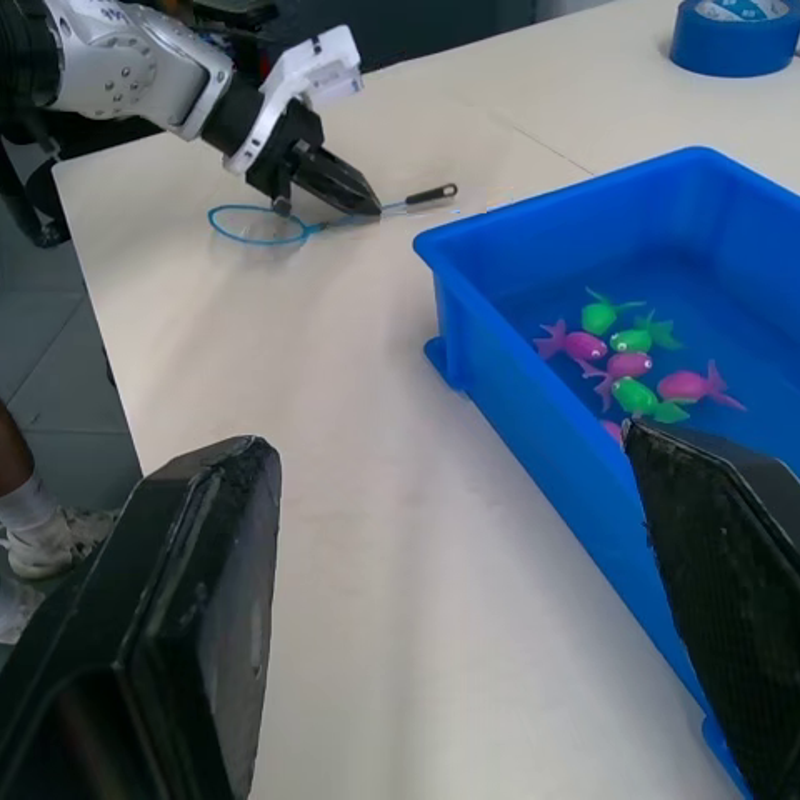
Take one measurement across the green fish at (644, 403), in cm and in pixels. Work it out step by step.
Real span ≈ 3.5 cm
Endpoints: (612, 385), (676, 421)
Apparent span = √((676 - 612)² + (421 - 385)²) = 73 px
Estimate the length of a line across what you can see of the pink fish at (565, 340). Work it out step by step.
Real span ≈ 3.6 cm
Endpoints: (537, 338), (604, 344)
Apparent span = √((604 - 537)² + (344 - 338)²) = 67 px
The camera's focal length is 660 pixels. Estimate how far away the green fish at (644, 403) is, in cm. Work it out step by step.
Distance from the camera = focal length × real span / apparent span = 660 × 3.5 / 73 = 31.6 cm
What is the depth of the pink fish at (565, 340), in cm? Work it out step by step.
Distance from the camera = focal length × real span / apparent span = 660 × 3.6 / 67 = 35.5 cm
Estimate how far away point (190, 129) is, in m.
0.425
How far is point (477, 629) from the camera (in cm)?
27.8
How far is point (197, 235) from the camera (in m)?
0.521
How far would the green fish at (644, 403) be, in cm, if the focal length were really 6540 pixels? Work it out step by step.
Distance from the camera = focal length × real span / apparent span = 6540 × 3.5 / 73 = 313.6 cm
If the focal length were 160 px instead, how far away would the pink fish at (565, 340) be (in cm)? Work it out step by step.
Distance from the camera = focal length × real span / apparent span = 160 × 3.6 / 67 = 8.6 cm
